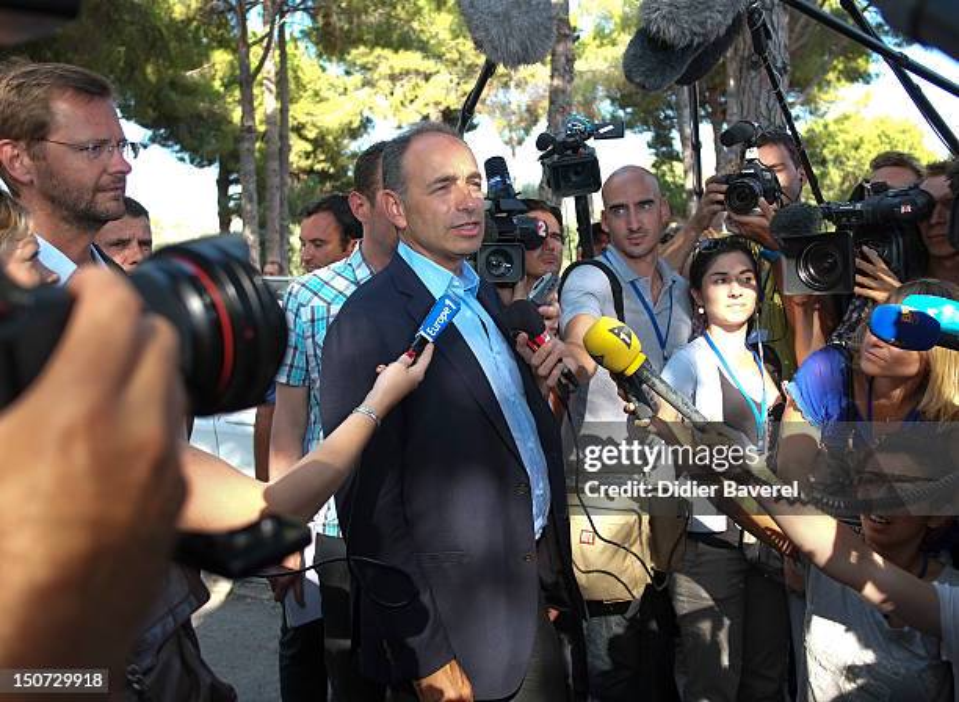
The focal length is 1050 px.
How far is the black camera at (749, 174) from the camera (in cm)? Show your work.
Edges: (727, 127), (756, 209)
True size ≈ 29.7 cm
Size in pixels = √((756 - 727)² + (209 - 127)²) = 87 px
Distance from the camera = focal length × true size / size in pixels = 1050 × 29.7 / 87 = 358.4 cm
